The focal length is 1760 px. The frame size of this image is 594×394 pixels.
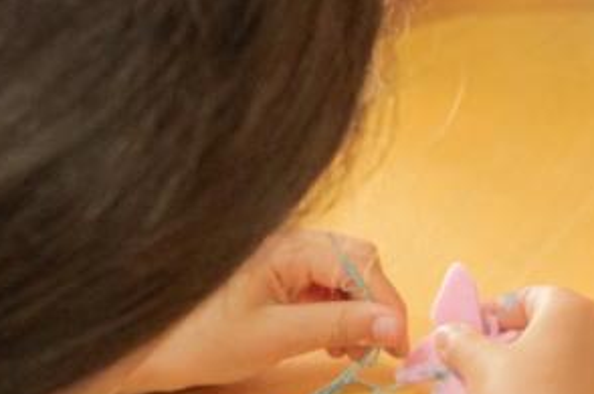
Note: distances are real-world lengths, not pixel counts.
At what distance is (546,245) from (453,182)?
10 cm

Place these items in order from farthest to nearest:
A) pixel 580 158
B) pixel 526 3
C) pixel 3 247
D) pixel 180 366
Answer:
pixel 526 3 → pixel 580 158 → pixel 180 366 → pixel 3 247

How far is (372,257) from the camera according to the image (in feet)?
3.42

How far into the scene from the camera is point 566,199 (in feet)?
3.79

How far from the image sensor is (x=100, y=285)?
1.88 feet

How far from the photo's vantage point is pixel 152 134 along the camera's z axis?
0.56m

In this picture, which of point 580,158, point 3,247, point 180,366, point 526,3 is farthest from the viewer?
point 526,3

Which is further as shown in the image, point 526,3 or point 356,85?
point 526,3

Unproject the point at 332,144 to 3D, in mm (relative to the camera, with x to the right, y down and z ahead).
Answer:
(13, -19, 631)

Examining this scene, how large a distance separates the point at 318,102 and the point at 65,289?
0.36ft

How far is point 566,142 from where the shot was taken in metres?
1.22

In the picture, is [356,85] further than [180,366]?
No

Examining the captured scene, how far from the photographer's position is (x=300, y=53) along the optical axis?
592 mm

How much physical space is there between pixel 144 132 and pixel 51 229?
4 centimetres

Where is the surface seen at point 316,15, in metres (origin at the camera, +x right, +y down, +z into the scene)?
(0.01, -0.06, 0.60)

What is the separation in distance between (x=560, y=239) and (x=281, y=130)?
55cm

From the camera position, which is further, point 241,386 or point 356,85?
point 241,386

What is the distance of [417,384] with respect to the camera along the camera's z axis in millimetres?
1000

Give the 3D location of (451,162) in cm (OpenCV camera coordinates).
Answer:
(11, -2, 121)

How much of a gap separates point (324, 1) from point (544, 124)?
67cm

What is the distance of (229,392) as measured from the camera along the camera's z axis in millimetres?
1013

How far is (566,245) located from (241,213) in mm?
545

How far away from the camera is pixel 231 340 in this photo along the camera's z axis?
39.1 inches
